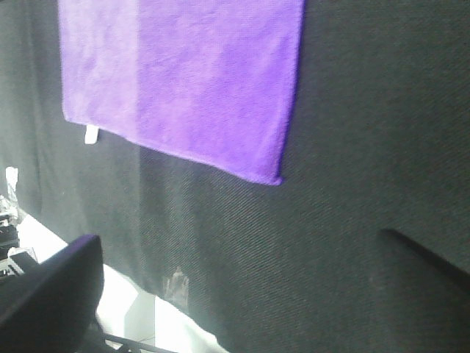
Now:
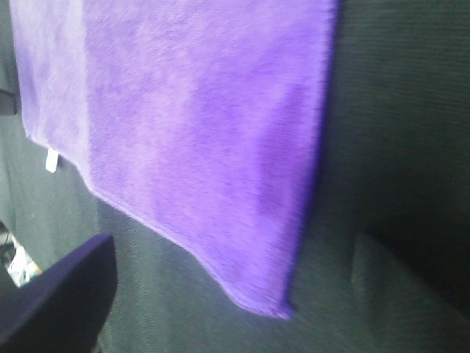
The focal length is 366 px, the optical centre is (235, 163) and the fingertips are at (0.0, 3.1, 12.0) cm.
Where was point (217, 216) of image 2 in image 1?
[234, 134]
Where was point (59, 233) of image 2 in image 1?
[92, 199]
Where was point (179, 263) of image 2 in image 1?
[204, 181]
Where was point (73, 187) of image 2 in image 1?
[111, 152]
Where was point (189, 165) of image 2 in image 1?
[214, 104]
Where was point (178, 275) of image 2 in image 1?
[204, 189]
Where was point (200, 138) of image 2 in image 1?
[223, 84]
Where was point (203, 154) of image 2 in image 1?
[224, 94]
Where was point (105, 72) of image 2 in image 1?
[152, 52]
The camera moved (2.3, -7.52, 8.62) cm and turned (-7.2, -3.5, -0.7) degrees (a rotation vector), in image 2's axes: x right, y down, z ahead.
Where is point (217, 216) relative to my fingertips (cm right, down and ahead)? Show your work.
In image 1: (234, 134)
Lens distortion: small
Corrected for the turn = (234, 134) rotated by (7.2, 3.5, 0.7) degrees = (257, 87)
Disparity in y = 87 − 216 = -129 px
Pixels from centre = 87 − 163 = -76 px
Depth = (focal length × move down − pixels from centre × move ahead) / disparity = (366 × (-7.52) − (-76) × 8.62) / (-129) = (-2752.32 − (-655.12)) / (-129) = -2097.2 / (-129) = 16.3 cm
Right of the camera = (x − centre x) × depth / focal length = (217 − 235) × 16.3 / 366 = -0.8 cm
Down from the camera = (y − centre y) × depth / focal length = (216 − 163) × 16.3 / 366 = 2.4 cm
From the fingertips = (right, down, depth) − fingertips = (-0.8, 2.4, 16.3) − (0.0, 3.1, 12.0) = (-0.8, -0.7, 4.3) cm
Would closing now pinch that exact spot? no
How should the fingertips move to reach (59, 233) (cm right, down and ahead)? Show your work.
In image 1: (92, 199)
Lens distortion: small
Corrected for the turn = (92, 199) rotated by (7.2, 3.5, 0.7) degrees = (118, 151)
Disparity in y = 151 − 233 = -82 px
Pixels from centre = 151 − 163 = -12 px
Depth = (focal length × move down − pixels from centre × move ahead) / disparity = (366 × (-7.52) − (-12) × 8.62) / (-82) = (-2752.32 − (-103.44)) / (-82) = -2648.88 / (-82) = 32.3 cm
Right of the camera ≈ -15.3 cm
Down from the camera ≈ 6.1 cm
From the fingertips = (right, down, depth) − fingertips = (-15.3, 6.1, 32.3) − (0.0, 3.1, 12.0) = (-15.3, 3.0, 20.3) cm
Would closing now pinch that exact spot? no
